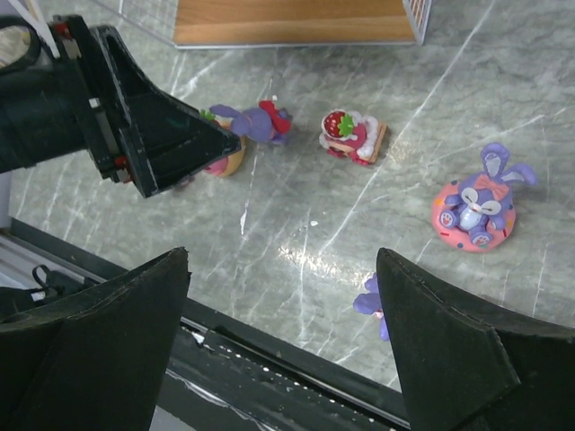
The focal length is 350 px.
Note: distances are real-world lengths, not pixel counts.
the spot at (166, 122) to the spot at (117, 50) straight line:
0.05 m
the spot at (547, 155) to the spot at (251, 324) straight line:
0.33 m
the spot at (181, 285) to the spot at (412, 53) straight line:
0.29 m
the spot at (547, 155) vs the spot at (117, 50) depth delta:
0.08 m
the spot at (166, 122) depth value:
0.23 m
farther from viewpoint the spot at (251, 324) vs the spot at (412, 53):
The spot at (251, 324)
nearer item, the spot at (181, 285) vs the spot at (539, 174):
The spot at (181, 285)
